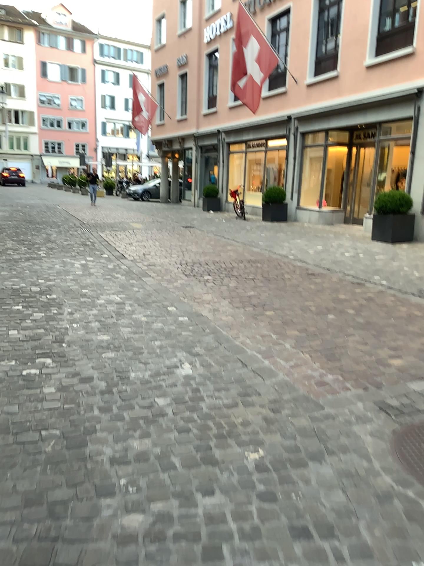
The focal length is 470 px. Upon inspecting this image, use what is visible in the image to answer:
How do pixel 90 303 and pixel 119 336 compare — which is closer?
pixel 119 336

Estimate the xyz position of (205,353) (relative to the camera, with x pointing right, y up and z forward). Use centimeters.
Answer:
(-4, -59, 362)

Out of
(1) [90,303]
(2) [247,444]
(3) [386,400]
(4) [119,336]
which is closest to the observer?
(2) [247,444]

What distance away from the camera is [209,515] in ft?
5.95

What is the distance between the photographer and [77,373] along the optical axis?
3.11 m

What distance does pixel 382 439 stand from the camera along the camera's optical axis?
7.91 ft

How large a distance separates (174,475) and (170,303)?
298 centimetres

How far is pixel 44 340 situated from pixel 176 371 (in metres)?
1.18

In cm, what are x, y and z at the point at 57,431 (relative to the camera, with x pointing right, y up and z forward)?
(-78, -78, 237)

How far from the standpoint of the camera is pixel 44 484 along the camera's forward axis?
6.43 feet

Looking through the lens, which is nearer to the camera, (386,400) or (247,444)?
(247,444)

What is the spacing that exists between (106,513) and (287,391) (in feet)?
4.84

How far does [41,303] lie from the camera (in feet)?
15.5

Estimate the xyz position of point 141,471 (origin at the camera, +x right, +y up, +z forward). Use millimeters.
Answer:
(-310, -861, 2078)

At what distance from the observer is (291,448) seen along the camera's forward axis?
2.31m

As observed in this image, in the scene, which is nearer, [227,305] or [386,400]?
[386,400]

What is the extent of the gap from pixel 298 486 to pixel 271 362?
1464 millimetres

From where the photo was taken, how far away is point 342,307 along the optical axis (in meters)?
4.81

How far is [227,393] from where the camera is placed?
2.92 metres

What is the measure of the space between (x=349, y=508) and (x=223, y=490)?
514 mm

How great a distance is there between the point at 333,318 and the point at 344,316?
0.14m

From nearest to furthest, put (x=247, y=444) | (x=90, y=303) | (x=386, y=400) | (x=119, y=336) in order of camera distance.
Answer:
(x=247, y=444) → (x=386, y=400) → (x=119, y=336) → (x=90, y=303)

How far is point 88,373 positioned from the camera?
3.12 m
